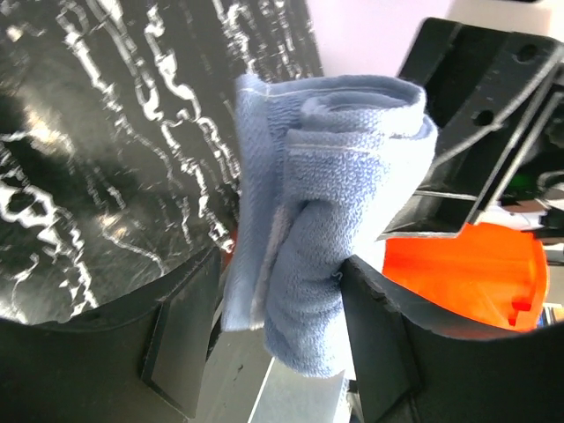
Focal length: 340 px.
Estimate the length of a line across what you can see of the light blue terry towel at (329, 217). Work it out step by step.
Actual span ≈ 13.1 cm
Edges: (320, 376), (338, 76)
Span in the image = sqrt((338 - 320)^2 + (376 - 76)^2) = 301 px
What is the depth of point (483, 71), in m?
0.171
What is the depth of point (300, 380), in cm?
53.9
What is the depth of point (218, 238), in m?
0.365
